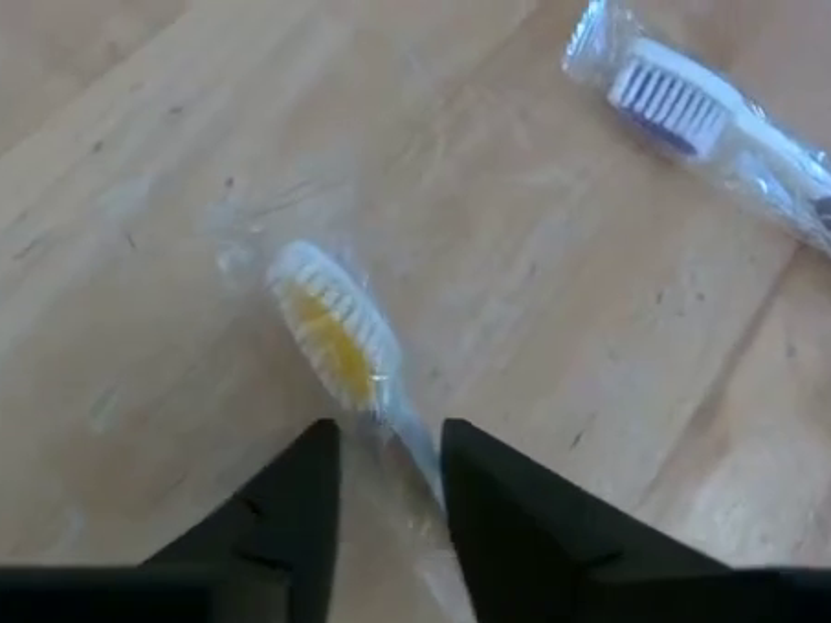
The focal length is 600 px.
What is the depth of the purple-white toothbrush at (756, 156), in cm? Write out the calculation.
True span ≈ 1.9 cm
Opposite edges: (733, 189), (778, 127)
Span in the image = √((778 − 733)² + (189 − 127)²) = 77 px
Distance from the camera = focal length × true span ÷ span in the image = 600 × 1.9 ÷ 77 = 14.8 cm
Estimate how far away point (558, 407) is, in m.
0.121
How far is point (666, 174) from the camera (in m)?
0.135
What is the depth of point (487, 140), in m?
0.120
